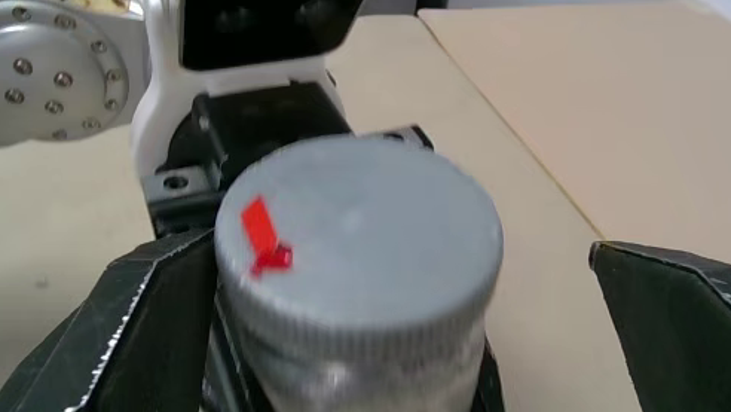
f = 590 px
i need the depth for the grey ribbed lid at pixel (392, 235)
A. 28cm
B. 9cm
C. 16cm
B.
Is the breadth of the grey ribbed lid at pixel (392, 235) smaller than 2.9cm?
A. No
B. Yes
A.
